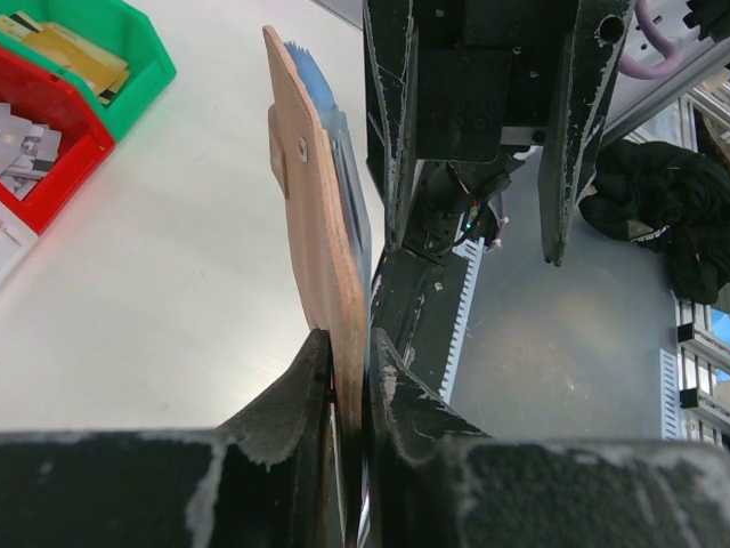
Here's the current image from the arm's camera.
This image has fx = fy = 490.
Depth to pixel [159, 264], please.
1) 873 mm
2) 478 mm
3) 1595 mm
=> 2)
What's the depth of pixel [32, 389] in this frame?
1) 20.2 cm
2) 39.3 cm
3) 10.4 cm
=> 2)
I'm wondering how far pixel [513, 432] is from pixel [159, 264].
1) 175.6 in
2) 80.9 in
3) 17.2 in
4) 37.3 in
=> 3)
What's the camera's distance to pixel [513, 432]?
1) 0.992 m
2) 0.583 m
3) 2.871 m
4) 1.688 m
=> 2)
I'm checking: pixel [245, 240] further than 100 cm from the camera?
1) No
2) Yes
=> 1)
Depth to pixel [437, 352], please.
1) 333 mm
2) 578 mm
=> 2)
